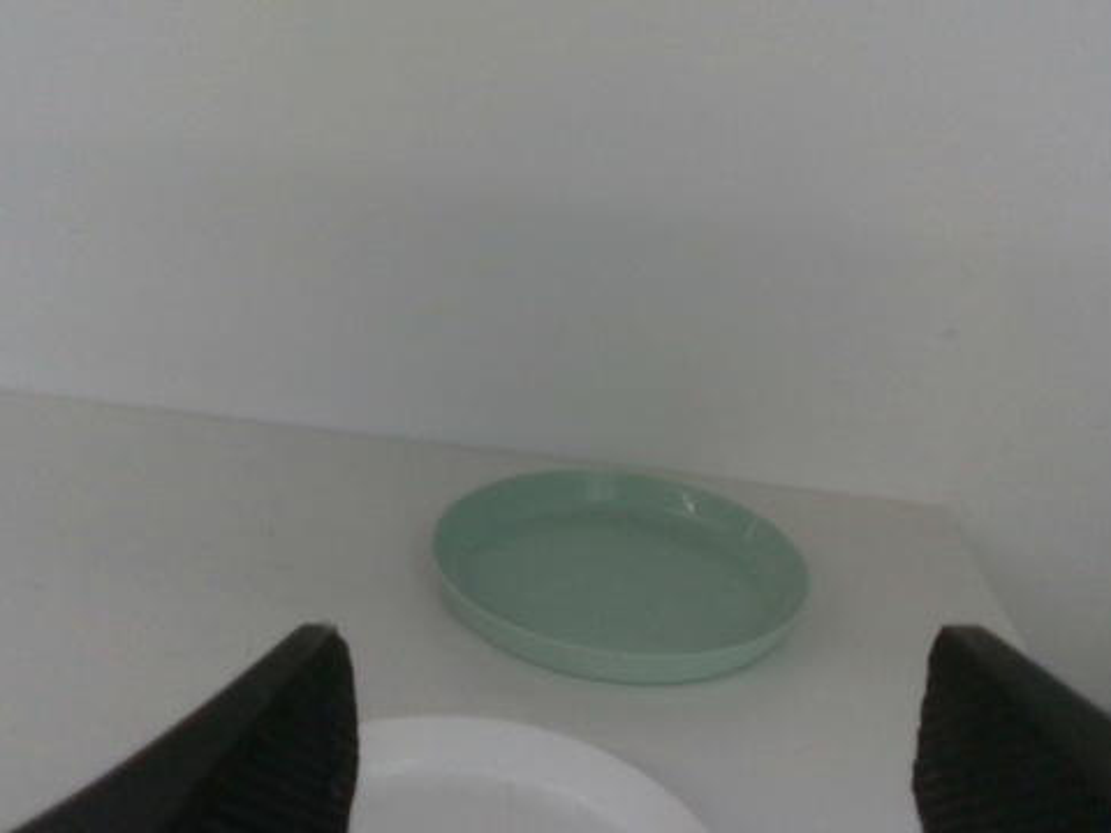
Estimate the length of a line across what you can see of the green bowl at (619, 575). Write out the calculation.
True size ~ 18.0 cm
Edges: (437, 551), (801, 603)
Size in pixels = sqrt((801 - 437)**2 + (603 - 551)**2) = 368 px
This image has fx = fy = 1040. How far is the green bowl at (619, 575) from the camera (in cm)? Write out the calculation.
Distance from the camera = focal length * true size / size in pixels = 1040 * 18.0 / 368 = 50.9 cm
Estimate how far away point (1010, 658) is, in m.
0.105
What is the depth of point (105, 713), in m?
0.397
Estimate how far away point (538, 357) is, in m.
0.638
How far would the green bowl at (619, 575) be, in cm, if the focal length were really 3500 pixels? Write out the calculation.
Distance from the camera = focal length * true size / size in pixels = 3500 * 18.0 / 368 = 171.2 cm
